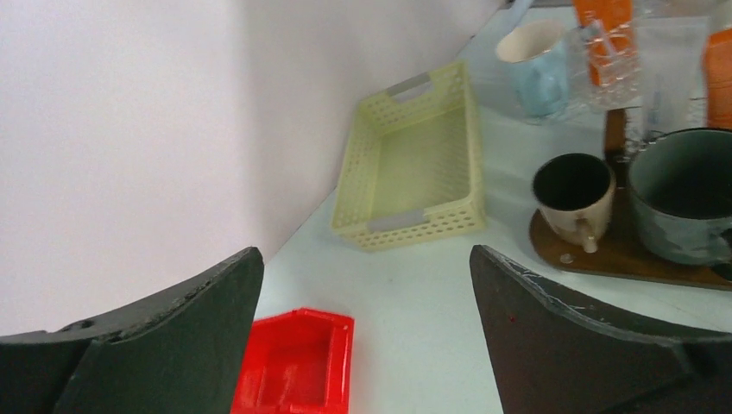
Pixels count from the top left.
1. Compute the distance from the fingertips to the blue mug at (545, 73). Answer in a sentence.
The gap from the gripper tips to the blue mug at (545, 73) is around 43 centimeters.
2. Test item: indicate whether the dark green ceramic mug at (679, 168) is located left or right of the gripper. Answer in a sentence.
From the hand's current position, the dark green ceramic mug at (679, 168) is to the right.
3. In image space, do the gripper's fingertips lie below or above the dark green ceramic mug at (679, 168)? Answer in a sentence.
In the image, the gripper's fingertips are below the dark green ceramic mug at (679, 168).
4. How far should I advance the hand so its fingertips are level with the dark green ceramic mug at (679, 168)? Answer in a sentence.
The axial distance from the jaws to the dark green ceramic mug at (679, 168) is 16 centimeters.
